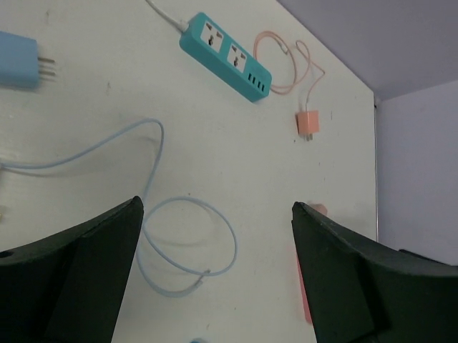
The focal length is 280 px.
Hit the blue plug adapter at pixel (19, 67) from its left side, as seen in the image: would it move toward the picture's middle?
Yes.
Seen from the camera, which direction should I sweep my arm to get from the blue plug adapter at pixel (19, 67) over to the teal power strip at pixel (204, 41): right or left?
Right.
